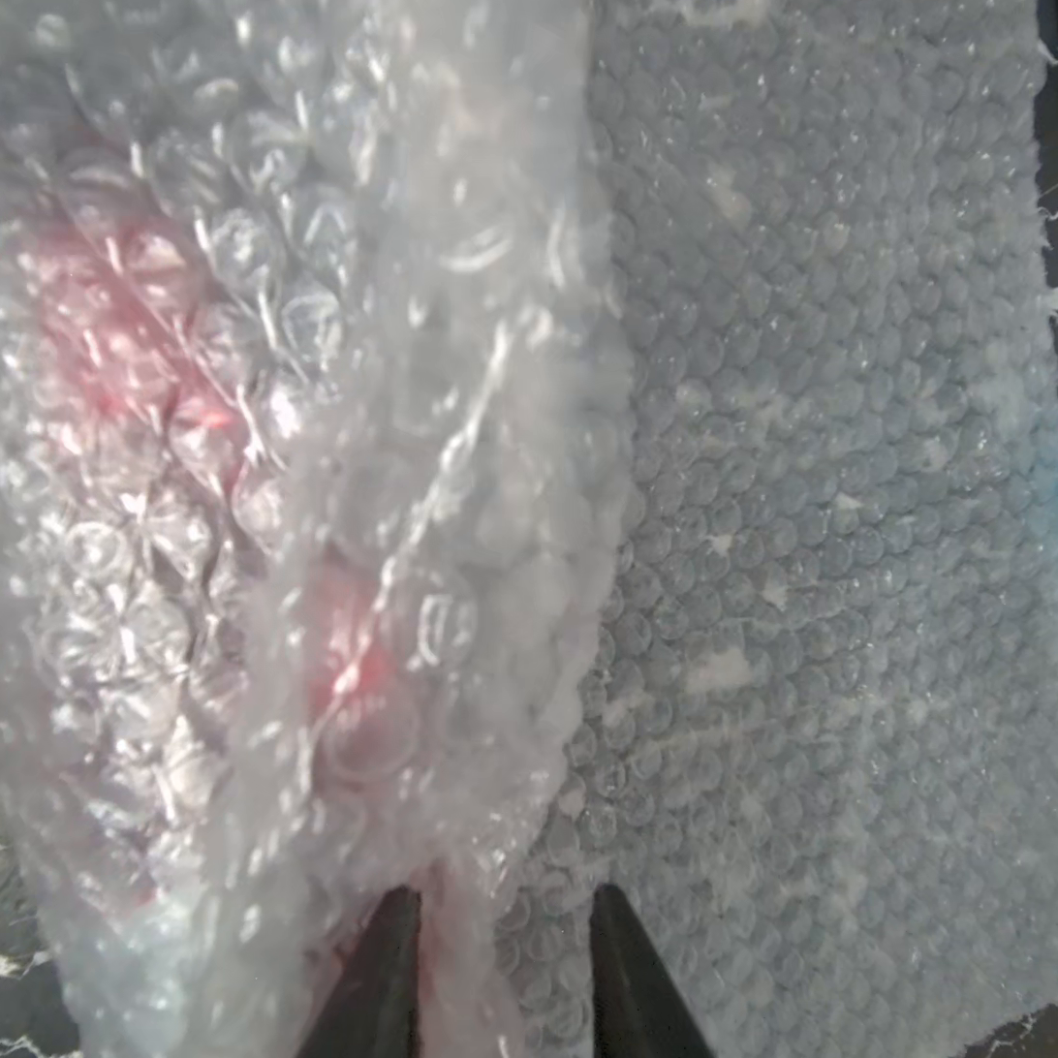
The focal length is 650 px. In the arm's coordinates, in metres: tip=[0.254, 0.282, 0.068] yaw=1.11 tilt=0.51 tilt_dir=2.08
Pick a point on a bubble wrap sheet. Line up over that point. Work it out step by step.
Bubble wrap sheet: at (812, 464)
Spot straight below the gripper: (435, 771)
Offset right in the image ≈ 0.100 m
Offset up in the image ≈ 0.070 m
Image right, in the arm's axes = (cos(yaw), sin(yaw)) = (cos(1.11), sin(1.11)) = (0.445, 0.896)
Image up, in the arm's axes = (-sin(yaw), cos(yaw)) = (-0.896, 0.445)
Move = offset right × image right + offset up × image up = 0.100 × (0.445, 0.896) + 0.070 × (-0.896, 0.445) = (-0.018, 0.121) m
Target = tip + move = (0.254, 0.282) + (-0.018, 0.121) = (0.236, 0.403) m
Length of the move = √((-0.018)² + 0.121²) = 0.122 m
Already lined up (within 0.02 m)? 0.122 ≥ 0.02, so no
